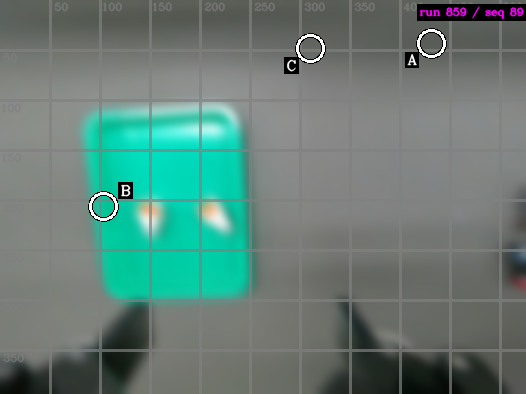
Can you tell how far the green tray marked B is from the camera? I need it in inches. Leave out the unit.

21.8

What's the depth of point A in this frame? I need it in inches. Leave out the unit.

20.4

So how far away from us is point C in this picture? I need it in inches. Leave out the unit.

20.8

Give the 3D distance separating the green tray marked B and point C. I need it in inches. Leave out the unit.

17.5

